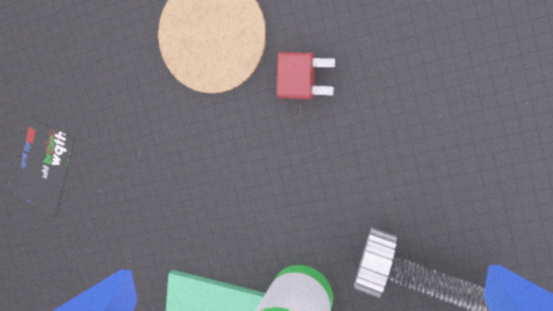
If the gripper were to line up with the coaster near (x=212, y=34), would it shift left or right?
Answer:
left
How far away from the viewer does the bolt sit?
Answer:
32.1 cm
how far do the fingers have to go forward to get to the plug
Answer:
22.7 cm
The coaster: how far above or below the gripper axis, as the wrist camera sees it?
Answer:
up by 2.5 cm
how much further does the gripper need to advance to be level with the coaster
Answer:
26.7 cm
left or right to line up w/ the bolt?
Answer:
right
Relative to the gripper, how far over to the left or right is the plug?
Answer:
left by 0.2 cm
